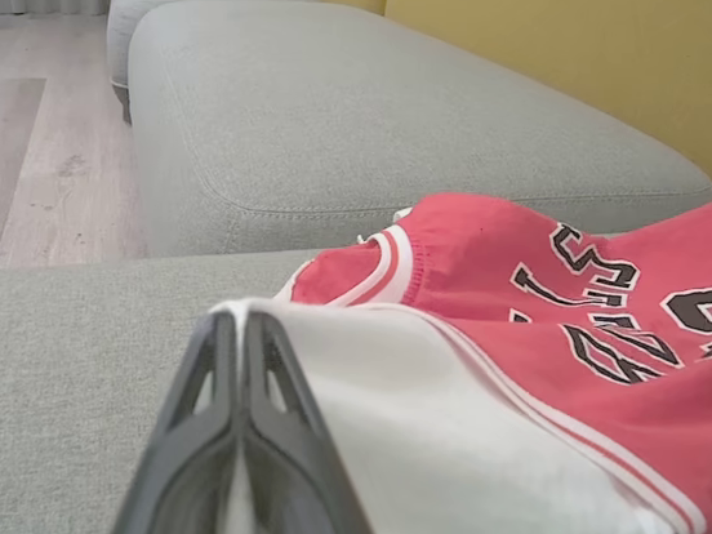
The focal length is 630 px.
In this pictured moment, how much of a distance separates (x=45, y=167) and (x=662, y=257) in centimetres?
134.1

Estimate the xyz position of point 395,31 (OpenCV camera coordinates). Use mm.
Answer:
(66, -420, 1165)

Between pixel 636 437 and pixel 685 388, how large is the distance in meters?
0.044

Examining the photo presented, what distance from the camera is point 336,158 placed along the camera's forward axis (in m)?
0.592

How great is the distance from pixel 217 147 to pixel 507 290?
38.5cm

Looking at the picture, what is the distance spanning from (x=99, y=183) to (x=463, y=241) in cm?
119.8

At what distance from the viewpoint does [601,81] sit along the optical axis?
92.0 cm

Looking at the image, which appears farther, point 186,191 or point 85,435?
point 186,191

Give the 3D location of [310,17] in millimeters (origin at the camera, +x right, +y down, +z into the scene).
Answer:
(-88, -468, 1198)

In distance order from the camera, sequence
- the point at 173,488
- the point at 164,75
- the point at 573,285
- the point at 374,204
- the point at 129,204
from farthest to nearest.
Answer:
the point at 129,204 → the point at 164,75 → the point at 374,204 → the point at 573,285 → the point at 173,488

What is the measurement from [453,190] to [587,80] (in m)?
0.468

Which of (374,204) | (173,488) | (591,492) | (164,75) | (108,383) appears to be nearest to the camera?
(173,488)

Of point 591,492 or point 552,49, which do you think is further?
point 552,49

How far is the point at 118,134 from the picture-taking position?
160.7 centimetres

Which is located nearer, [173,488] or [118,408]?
[173,488]

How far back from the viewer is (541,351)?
24.2cm

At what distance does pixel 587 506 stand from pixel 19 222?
3.970ft

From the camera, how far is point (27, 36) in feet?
8.408

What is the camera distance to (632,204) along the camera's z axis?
25.52 inches

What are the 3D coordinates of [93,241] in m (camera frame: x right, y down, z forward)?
(-0.479, -0.048, 1.097)

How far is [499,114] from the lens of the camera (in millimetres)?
728

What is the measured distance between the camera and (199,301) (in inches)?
12.56

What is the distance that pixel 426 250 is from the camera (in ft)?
1.000
